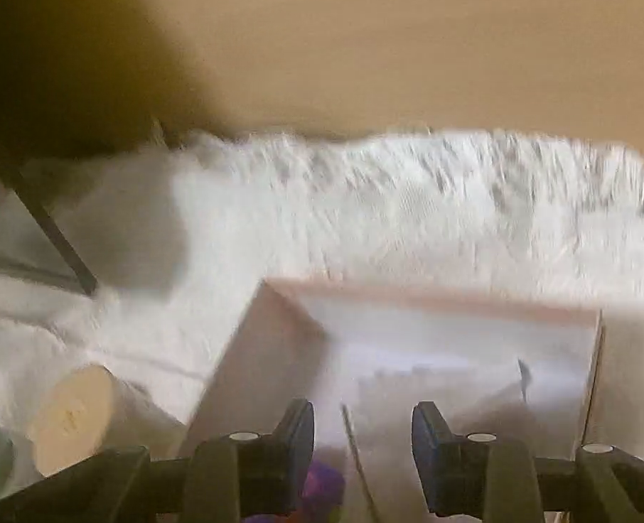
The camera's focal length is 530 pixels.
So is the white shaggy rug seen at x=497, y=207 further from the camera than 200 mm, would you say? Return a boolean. true
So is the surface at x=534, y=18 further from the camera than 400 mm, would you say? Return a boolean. false
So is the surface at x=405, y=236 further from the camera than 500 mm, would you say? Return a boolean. false
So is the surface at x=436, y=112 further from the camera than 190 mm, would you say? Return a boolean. true
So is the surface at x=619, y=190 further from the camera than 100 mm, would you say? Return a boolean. true
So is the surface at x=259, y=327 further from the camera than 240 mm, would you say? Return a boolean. true
